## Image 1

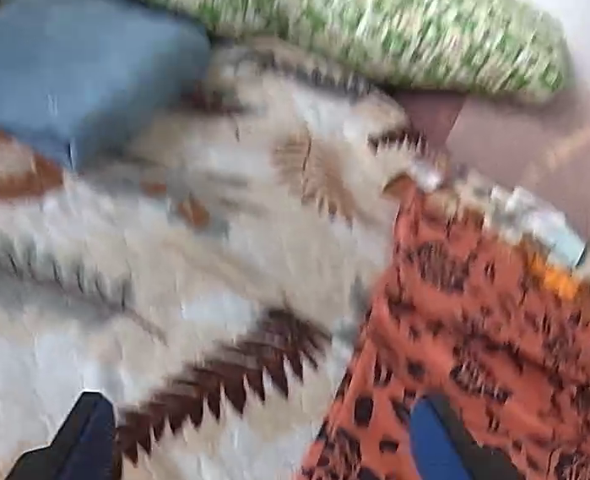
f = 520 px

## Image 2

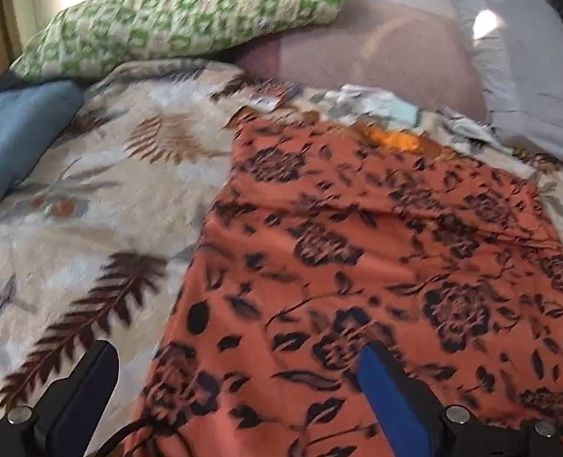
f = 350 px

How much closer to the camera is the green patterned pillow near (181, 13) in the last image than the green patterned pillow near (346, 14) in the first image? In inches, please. 7 inches
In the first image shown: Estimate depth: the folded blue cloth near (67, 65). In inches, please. 19 inches
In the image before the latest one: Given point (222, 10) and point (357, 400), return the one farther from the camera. Point (222, 10)
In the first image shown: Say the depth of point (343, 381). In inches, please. 14 inches
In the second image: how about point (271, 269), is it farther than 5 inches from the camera Yes
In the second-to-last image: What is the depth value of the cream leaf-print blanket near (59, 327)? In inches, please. 12 inches
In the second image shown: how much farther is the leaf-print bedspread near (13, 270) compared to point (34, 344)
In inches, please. 2 inches
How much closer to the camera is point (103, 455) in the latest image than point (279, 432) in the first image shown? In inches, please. 6 inches
